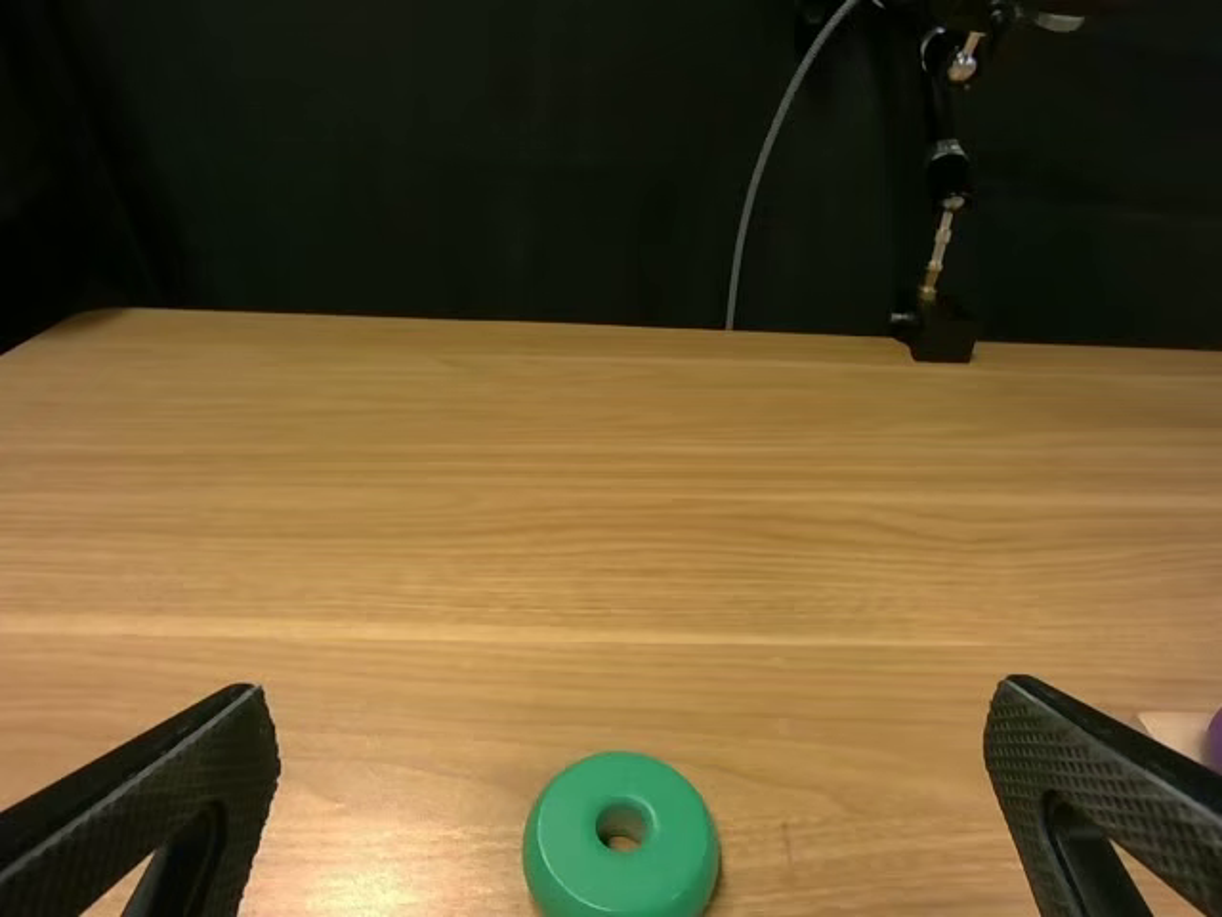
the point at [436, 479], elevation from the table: 0 cm
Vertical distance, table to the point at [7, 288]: 3 cm
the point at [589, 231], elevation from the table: 5 cm
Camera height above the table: 22 cm
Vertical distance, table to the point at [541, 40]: 20 cm
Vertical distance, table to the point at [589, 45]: 20 cm
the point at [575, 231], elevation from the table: 5 cm
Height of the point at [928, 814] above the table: 0 cm
